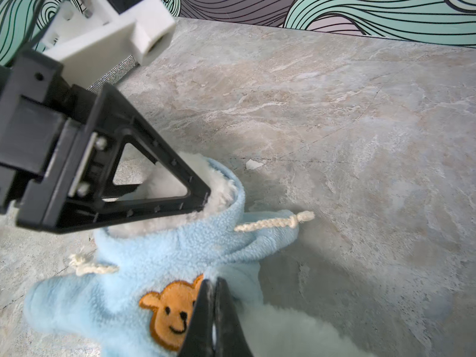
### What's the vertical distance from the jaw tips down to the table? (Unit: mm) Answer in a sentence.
I'd estimate 94 mm.

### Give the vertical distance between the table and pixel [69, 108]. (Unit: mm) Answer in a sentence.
It's 153 mm up.

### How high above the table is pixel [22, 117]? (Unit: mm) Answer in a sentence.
It's 162 mm up.

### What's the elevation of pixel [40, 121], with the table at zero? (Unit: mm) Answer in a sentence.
Its height is 158 mm.

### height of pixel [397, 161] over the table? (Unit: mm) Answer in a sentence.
Its height is 0 mm.

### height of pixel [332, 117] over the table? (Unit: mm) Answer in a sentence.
Its height is 0 mm.

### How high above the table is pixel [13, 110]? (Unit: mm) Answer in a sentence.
It's 164 mm up.

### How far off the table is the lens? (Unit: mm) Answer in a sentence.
The camera is at 198 mm.

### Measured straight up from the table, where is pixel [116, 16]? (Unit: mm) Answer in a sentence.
It's 164 mm up.

